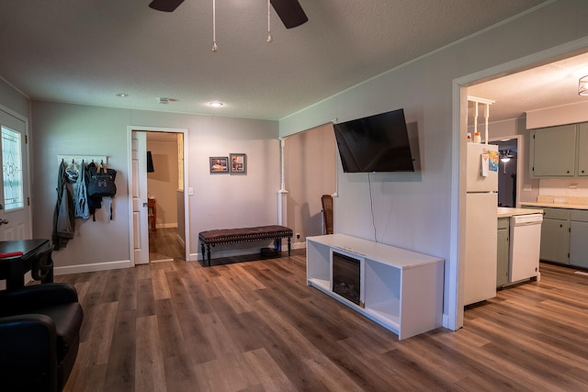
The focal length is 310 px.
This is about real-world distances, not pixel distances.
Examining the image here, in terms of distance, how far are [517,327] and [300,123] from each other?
367 cm

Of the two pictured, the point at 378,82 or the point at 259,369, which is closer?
the point at 259,369

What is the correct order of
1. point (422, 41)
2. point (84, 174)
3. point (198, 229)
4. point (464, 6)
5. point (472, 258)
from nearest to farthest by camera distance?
point (464, 6)
point (422, 41)
point (472, 258)
point (84, 174)
point (198, 229)

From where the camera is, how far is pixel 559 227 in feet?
15.4

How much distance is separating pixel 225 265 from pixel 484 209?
3.57m

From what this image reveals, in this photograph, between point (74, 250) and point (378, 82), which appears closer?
point (378, 82)

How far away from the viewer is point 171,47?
8.48ft

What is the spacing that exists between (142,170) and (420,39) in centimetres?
422

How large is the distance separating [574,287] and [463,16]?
3.56 meters

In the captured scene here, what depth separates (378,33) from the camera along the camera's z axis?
2365 millimetres

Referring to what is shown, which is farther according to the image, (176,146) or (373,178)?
(176,146)

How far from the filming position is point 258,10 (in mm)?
2051

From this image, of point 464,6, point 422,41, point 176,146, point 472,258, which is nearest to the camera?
point 464,6

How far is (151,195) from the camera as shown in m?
8.42

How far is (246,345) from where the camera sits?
2.48 m

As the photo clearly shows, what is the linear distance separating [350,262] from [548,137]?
4.23 metres

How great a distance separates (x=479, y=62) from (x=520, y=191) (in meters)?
4.15

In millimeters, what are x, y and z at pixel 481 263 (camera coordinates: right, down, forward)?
(1910, 691, 3178)

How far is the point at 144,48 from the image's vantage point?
260cm

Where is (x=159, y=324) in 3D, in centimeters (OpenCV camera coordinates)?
(-123, 117, 285)

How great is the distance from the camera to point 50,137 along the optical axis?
427cm

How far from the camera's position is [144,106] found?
4.57 m

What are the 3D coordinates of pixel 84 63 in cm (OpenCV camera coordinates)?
(-196, -124, 292)
